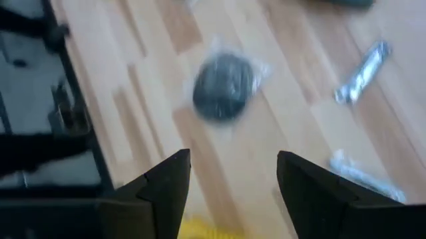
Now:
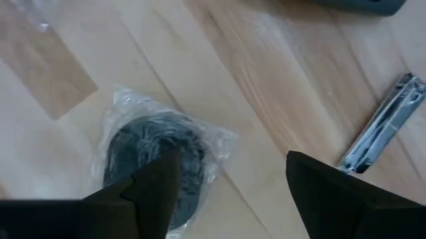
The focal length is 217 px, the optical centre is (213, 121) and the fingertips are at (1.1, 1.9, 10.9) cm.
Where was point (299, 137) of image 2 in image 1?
[311, 75]
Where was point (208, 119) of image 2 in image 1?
[258, 58]
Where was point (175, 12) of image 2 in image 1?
[251, 6]
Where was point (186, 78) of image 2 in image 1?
[250, 37]
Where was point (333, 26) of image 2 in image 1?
[337, 14]
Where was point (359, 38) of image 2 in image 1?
[352, 21]
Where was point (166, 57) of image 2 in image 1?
[242, 26]
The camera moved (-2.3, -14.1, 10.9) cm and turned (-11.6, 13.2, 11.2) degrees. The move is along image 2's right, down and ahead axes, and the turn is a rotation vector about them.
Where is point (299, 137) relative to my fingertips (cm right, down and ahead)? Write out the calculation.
Match in image 1: (311, 75)
Lens distortion: small
Corrected for the turn = (311, 75) rotated by (11.6, -13.2, -11.2) degrees = (246, 18)
Disparity in y = 18 - 137 = -119 px
Pixels from centre = 18 - 121 = -103 px
Depth = (focal length · move down - pixels from centre · move ahead) / disparity = (217 · (-14.1) - (-103) · 10.9) / (-119) = (-3059.7 - (-1122.7)) / (-119) = -1937 / (-119) = 16.3 cm
Right of the camera = (x - centre x) · depth / focal length = (299 - 213) · 16.3 / 217 = 6.5 cm
Down from the camera = (y - centre y) · depth / focal length = (137 - 121) · 16.3 / 217 = 1.2 cm
Offset = (right, down, depth) - fingertips = (6.5, 1.2, 16.3) - (1.1, 1.9, 10.9) = (5.4, -0.7, 5.4) cm
Between the fingers? no
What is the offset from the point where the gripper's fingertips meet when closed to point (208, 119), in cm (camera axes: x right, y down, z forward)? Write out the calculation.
Match in image 1: (258, 58)
Lens distortion: small
Corrected for the turn = (258, 58) rotated by (11.6, -13.2, -11.2) degrees = (191, 5)
Disparity in y = 5 - 119 = -114 px
Pixels from centre = 5 - 121 = -116 px
Depth = (focal length · move down - pixels from centre · move ahead) / disparity = (217 · (-14.1) - (-116) · 10.9) / (-114) = (-3059.7 - (-1264.4)) / (-114) = -1795.3 / (-114) = 15.7 cm
Right of the camera = (x - centre x) · depth / focal length = (208 - 213) · 15.7 / 217 = -0.4 cm
Down from the camera = (y - centre y) · depth / focal length = (119 - 121) · 15.7 / 217 = -0.1 cm
Offset = (right, down, depth) - fingertips = (-0.4, -0.1, 15.7) - (1.1, 1.9, 10.9) = (-1.5, -2.0, 4.8) cm
Between the fingers? no
